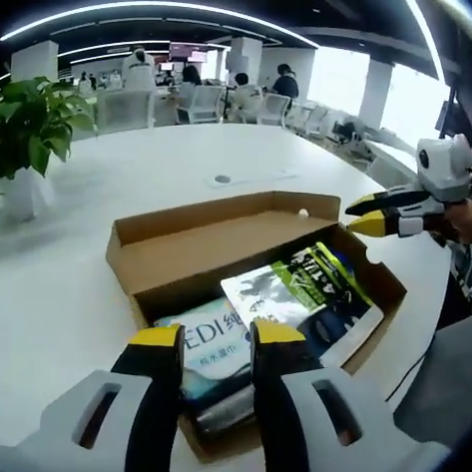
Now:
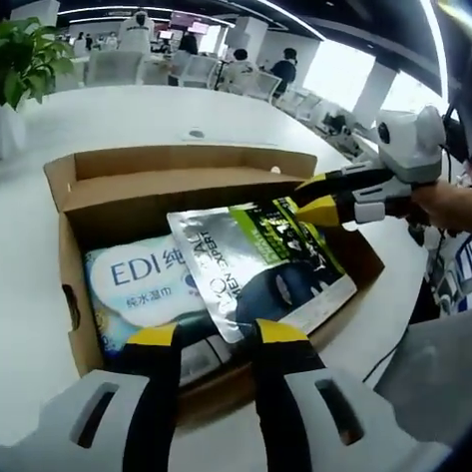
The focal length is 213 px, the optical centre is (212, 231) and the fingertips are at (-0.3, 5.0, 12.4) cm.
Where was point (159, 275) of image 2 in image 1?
[223, 337]
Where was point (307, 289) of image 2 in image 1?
[342, 326]
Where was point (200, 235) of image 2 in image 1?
[251, 296]
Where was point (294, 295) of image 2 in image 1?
[331, 334]
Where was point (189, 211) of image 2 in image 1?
[238, 275]
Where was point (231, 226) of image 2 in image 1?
[275, 283]
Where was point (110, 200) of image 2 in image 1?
[172, 280]
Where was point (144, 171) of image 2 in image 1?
[184, 230]
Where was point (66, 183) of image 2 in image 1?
[119, 258]
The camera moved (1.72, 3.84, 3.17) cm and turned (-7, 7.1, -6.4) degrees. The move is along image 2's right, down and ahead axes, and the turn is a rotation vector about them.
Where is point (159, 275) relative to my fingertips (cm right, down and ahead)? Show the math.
Match in image 1: (223, 337)
Lens distortion: too large to triangulate
Depth by eye ~ 14.8 cm
Right of the camera ~ -3.9 cm
Down from the camera ~ 3.2 cm
Offset = (right, down, depth) - fingertips = (-3.9, 3.2, 14.8) - (-0.3, 5.0, 12.4) = (-3.6, -1.8, 2.4) cm
Is that point where the fingertips would close? no
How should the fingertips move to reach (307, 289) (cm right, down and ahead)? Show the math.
Match in image 1: (342, 326)
Lens distortion: too large to triangulate
Depth by eye ~ 16.9 cm
Right of the camera ~ 8.4 cm
Down from the camera ~ 5.1 cm
Offset = (right, down, depth) - fingertips = (8.4, 5.1, 16.9) - (-0.3, 5.0, 12.4) = (8.7, 0.1, 4.5) cm
Is that point where the fingertips would close? no
